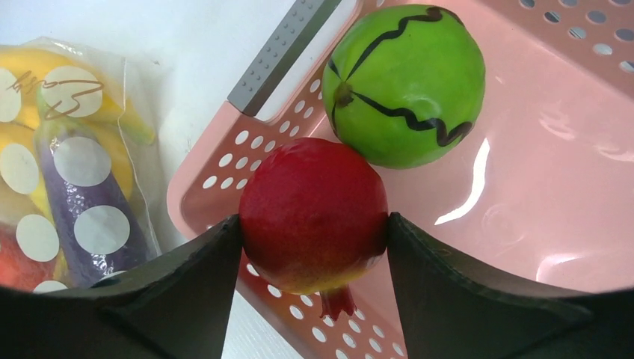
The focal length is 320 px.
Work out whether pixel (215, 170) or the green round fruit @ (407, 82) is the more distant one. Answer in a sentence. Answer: Pixel (215, 170) lies farther out.
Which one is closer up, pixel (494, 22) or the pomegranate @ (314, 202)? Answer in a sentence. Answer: I'd say the pomegranate @ (314, 202).
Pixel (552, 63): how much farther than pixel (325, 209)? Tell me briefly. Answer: Just about 6.7 centimeters.
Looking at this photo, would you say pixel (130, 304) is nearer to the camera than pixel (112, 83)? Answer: Yes
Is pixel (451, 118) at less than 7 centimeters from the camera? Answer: No
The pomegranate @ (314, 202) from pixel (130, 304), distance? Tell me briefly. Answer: Somewhere around 7.5 centimeters.
